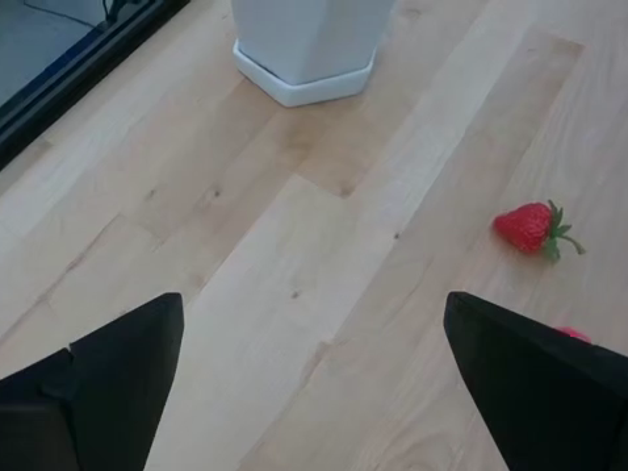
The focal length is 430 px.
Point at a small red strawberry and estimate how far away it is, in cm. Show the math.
Pixel: (531, 228)
Edges: (521, 207), (551, 258)
Size in the image = sqrt((551 - 521)^2 + (258 - 207)^2) = 59 px
True size: about 4.2 cm
Distance = focal length * true size / size in the image = 430 * 4.2 / 59 = 30.6 cm
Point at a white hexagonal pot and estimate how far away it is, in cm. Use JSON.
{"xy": [306, 44], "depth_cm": 30.4}
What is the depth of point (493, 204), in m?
0.315
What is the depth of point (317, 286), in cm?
29.5
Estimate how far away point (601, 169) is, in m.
0.324
